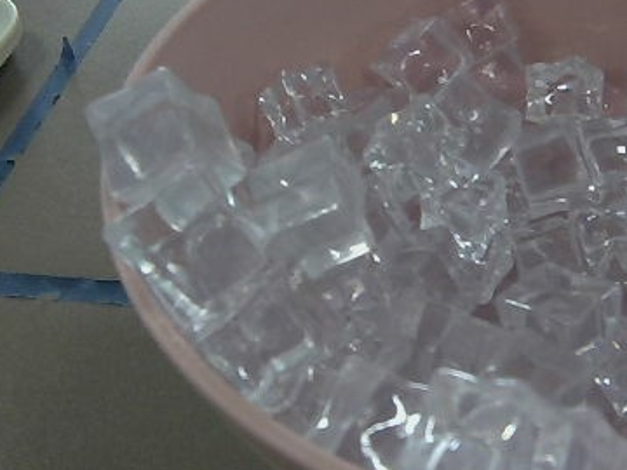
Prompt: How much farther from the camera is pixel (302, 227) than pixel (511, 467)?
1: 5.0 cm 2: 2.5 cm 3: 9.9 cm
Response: 1

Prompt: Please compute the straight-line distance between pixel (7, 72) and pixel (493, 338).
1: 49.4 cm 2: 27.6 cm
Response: 2

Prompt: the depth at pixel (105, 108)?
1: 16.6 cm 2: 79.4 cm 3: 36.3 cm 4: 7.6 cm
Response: 1

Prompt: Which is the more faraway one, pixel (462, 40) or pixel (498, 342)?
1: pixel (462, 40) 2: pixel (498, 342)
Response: 1

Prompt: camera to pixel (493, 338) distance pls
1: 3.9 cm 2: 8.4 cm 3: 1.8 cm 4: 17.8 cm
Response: 4

